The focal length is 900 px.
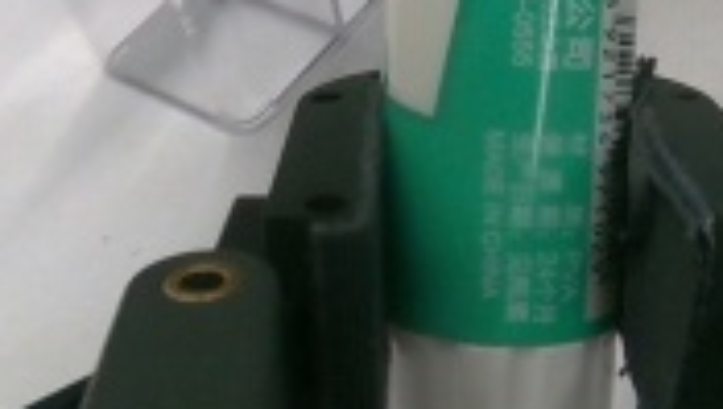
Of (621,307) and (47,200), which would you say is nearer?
(621,307)

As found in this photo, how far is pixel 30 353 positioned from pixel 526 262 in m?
0.150

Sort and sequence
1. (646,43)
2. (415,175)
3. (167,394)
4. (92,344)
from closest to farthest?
(167,394), (415,175), (92,344), (646,43)

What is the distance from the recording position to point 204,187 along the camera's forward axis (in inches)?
9.04

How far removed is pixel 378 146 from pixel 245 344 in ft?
0.111

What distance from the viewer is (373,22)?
0.258 m

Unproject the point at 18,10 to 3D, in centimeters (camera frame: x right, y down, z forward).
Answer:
(-10.5, -6.0, 28.8)

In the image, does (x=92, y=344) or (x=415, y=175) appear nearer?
(x=415, y=175)

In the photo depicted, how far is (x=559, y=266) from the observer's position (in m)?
0.093

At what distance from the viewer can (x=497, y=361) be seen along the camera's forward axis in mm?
96

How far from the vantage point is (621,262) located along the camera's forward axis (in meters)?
0.097

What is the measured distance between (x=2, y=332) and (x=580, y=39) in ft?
0.556

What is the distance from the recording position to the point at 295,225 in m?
0.084

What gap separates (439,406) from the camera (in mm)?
100

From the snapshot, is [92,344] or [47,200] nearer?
[92,344]

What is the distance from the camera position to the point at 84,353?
0.674ft

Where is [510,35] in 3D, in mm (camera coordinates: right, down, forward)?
(15, -17, 88)

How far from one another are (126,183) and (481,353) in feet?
0.519

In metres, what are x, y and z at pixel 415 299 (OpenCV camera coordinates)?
(0.006, 0.011, 0.099)

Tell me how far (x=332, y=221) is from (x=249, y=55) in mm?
154

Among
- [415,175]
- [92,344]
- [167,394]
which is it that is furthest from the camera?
[92,344]

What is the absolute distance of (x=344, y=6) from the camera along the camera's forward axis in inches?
10.23

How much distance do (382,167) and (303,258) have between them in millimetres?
21
